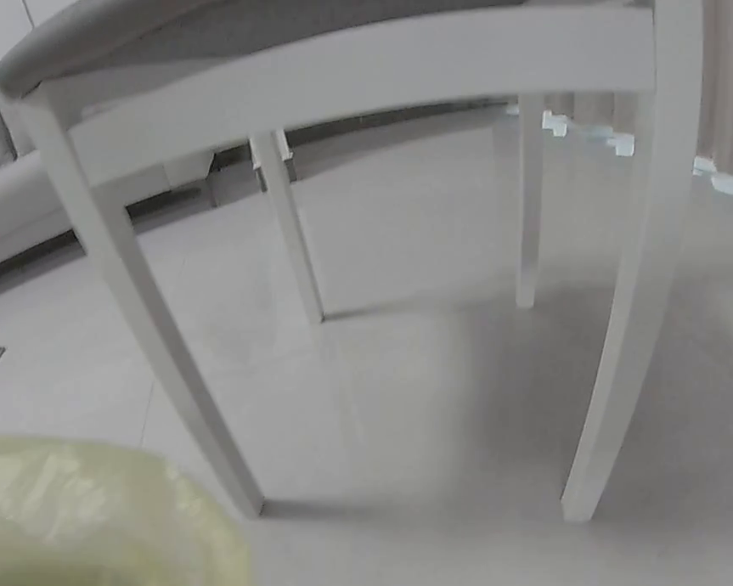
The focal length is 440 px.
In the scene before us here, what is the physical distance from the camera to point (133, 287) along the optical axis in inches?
11.15

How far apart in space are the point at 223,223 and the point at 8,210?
31.32 inches

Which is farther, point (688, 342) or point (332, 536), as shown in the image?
point (688, 342)

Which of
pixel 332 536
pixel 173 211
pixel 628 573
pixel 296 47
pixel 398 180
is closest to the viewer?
pixel 296 47

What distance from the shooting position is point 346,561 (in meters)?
0.352

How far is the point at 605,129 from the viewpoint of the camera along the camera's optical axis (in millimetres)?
1611

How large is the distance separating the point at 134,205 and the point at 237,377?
4.351ft

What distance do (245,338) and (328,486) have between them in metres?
0.365

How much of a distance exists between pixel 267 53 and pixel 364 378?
17.43 inches

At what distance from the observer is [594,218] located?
947 mm

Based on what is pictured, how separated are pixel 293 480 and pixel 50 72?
1.382ft

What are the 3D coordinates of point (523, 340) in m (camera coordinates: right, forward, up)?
(0.218, 0.604, -0.058)

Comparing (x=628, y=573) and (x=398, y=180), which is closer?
(x=628, y=573)

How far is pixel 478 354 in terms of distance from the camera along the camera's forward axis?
0.592 meters

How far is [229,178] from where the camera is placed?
1932mm

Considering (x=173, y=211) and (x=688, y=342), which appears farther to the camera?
(x=173, y=211)

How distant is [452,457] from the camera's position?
0.445 metres

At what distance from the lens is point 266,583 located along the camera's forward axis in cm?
34.0

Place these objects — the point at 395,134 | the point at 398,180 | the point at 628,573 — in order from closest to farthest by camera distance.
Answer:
the point at 628,573
the point at 398,180
the point at 395,134

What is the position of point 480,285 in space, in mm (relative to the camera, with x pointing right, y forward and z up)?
(191, 753, 16)

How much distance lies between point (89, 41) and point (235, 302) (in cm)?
69.7

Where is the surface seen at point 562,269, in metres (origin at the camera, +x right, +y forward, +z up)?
(0.341, 0.764, 0.052)

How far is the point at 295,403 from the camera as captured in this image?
560 millimetres
